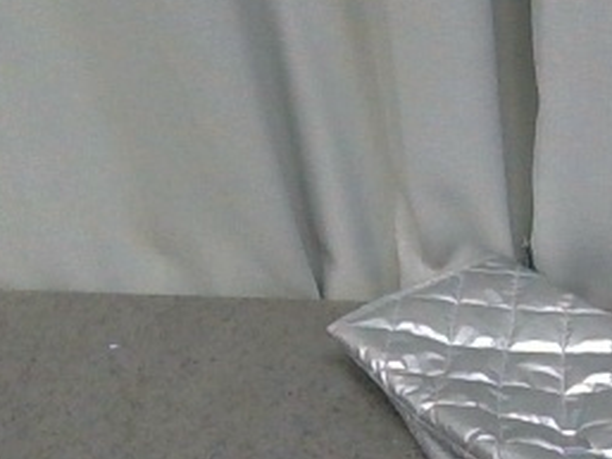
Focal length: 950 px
The distance between the lens and the surface at <551, 177> is 61.3 cm.
Of the surface at <377, 379> and the surface at <306, 162>, the camera is farther from the surface at <306, 162>.
The surface at <306, 162> and the surface at <377, 379> sit about 17.8 cm from each other.
The z-distance from the camera to the surface at <425, 79> is 60.8 cm.
Looking through the camera, the surface at <284, 424> is about 57.4 cm away.
